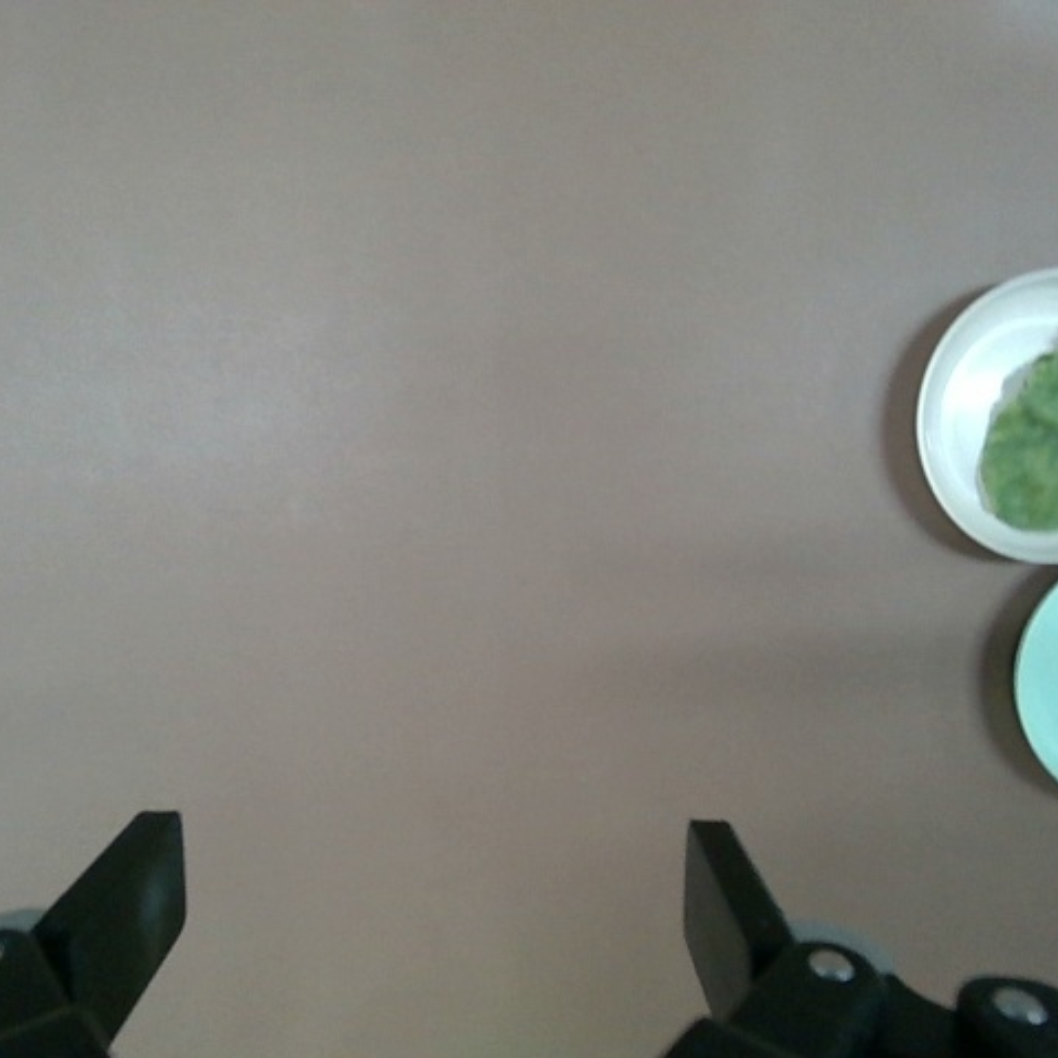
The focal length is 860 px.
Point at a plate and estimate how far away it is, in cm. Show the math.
Position in the image: (1019, 320)
Edge pixels: (1052, 270), (1052, 563)
Apparent size = 563 - 270 = 293 px
Real size ≈ 20.0 cm
Depth = focal length * real size / apparent size = 860 * 20.0 / 293 = 58.7 cm
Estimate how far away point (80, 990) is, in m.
0.117
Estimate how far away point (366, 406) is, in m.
0.599
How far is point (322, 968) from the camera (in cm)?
63.5
